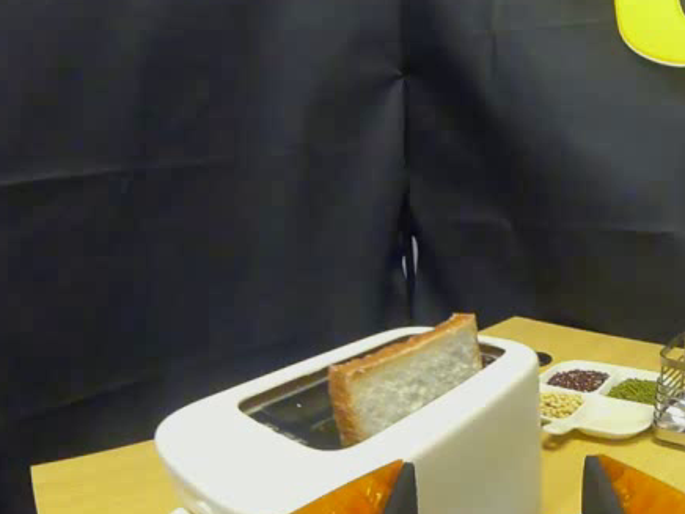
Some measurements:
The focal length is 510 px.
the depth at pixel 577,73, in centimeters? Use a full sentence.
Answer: The range from the camera to pixel 577,73 is 69.1 centimeters.
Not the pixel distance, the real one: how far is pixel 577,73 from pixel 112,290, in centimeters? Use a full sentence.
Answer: The direct distance between pixel 577,73 and pixel 112,290 works out to 83.5 centimeters.
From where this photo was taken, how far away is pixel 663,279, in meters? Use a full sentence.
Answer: From the viewpoint of this photo, pixel 663,279 is 0.626 meters away.
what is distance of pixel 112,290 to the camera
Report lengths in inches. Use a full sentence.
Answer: Measured from the camera, pixel 112,290 is 31.1 inches away.
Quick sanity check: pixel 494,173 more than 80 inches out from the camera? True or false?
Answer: false
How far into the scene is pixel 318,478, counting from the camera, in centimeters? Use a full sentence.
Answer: The range from the camera to pixel 318,478 is 18.3 centimeters.
